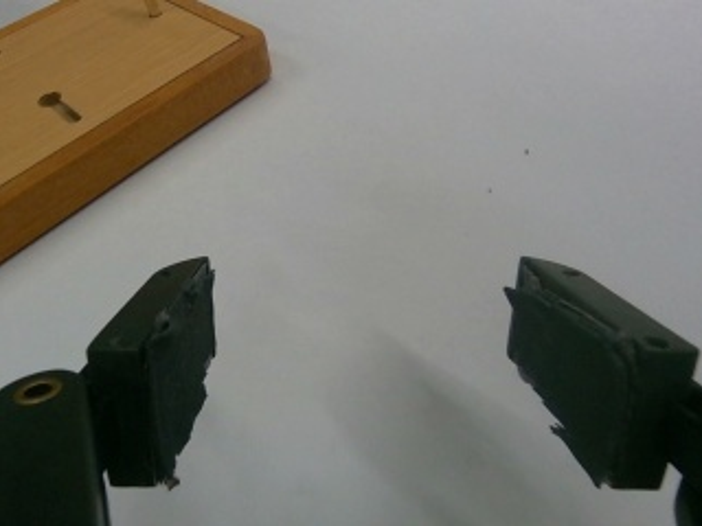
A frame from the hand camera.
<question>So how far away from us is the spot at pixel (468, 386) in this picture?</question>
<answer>It's roughly 13.3 centimeters from the lens.</answer>
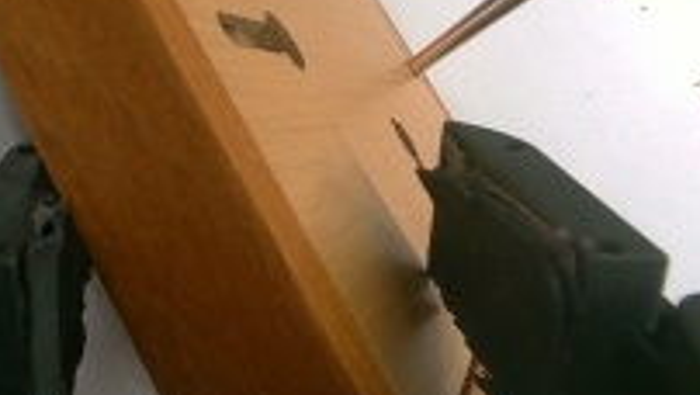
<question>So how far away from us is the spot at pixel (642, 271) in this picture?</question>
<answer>It's roughly 7.7 centimeters from the lens.</answer>
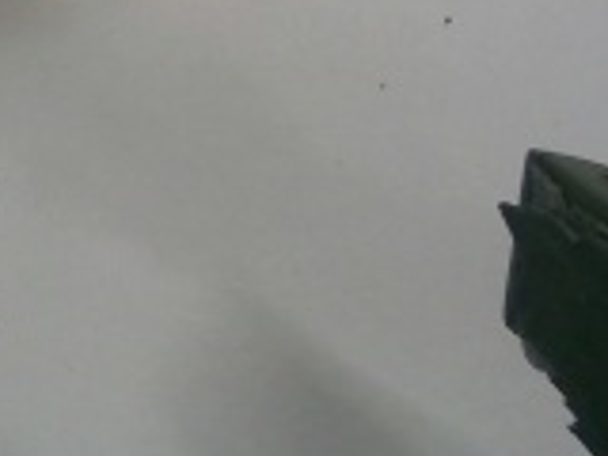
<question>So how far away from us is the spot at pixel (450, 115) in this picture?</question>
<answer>It's roughly 17.4 centimeters from the lens.</answer>
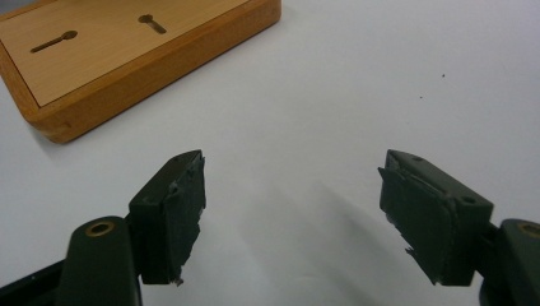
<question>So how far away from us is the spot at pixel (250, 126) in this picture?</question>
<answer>It's roughly 15.3 centimeters from the lens.</answer>
